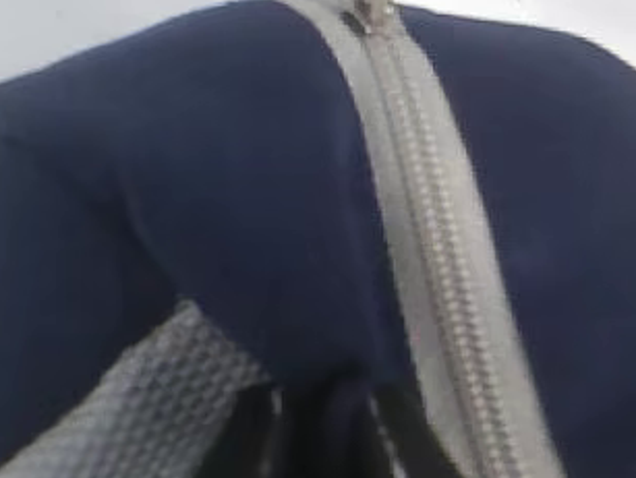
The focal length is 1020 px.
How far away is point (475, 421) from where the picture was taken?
12.3 cm

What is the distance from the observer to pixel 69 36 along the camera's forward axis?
12.54 inches

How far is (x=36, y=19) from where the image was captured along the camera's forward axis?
1.033ft

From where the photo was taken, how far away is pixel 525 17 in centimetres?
39.8

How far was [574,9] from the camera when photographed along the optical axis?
408 millimetres

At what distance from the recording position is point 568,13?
1.335ft
